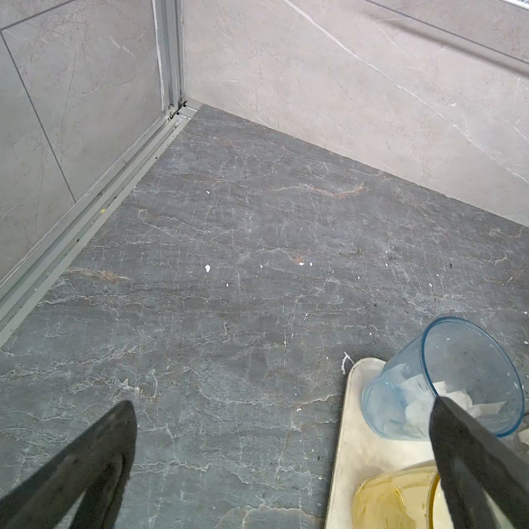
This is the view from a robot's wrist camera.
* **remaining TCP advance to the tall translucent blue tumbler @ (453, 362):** 5.5 inches
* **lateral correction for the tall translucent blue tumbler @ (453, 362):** right
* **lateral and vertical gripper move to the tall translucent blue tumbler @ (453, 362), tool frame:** 6.3 inches to the right / 4.8 inches down
